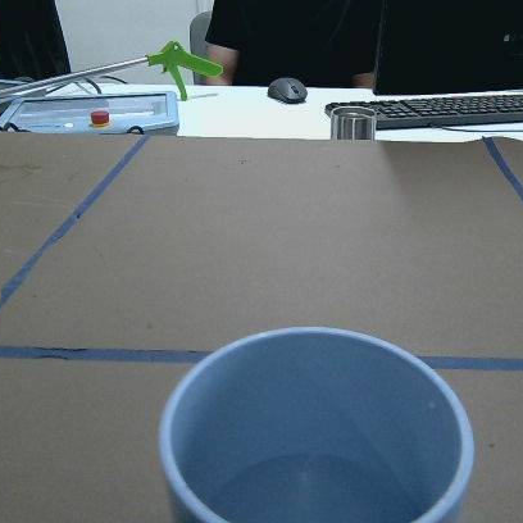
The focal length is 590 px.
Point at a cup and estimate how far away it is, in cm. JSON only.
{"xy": [301, 423], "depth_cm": 19.3}
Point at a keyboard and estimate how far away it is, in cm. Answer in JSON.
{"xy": [435, 112], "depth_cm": 113.5}
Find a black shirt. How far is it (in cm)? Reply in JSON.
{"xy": [307, 30], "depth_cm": 150.1}
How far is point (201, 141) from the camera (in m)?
0.688
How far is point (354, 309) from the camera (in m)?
0.384
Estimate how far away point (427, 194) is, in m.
0.560
